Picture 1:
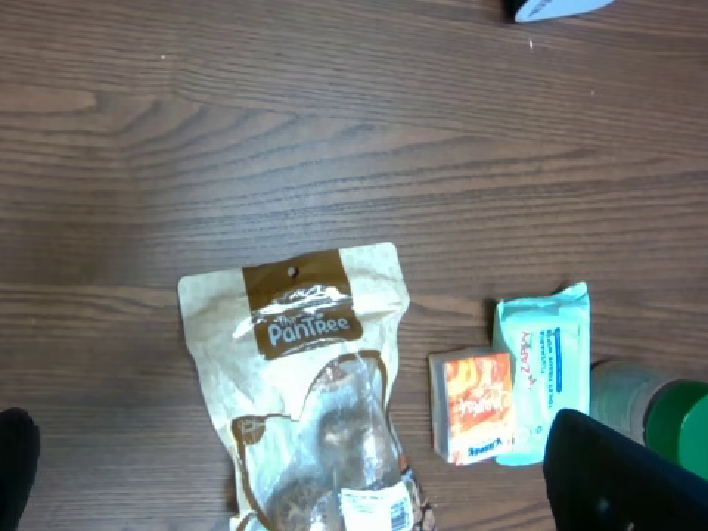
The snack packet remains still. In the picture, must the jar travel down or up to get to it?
up
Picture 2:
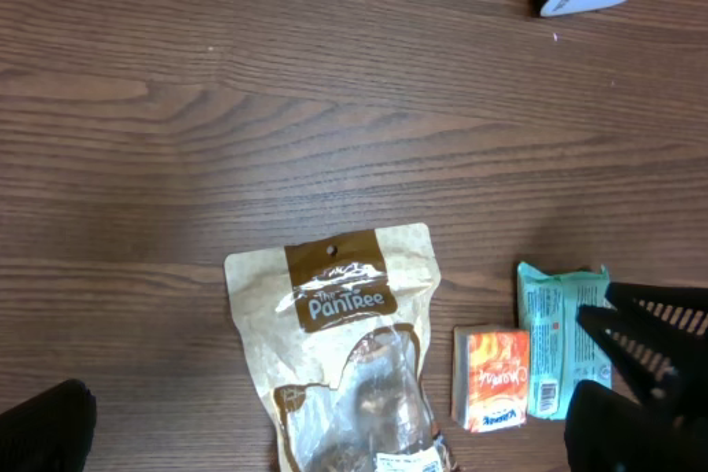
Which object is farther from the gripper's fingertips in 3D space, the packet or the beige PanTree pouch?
packet
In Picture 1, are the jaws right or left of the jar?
left
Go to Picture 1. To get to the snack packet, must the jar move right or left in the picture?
left
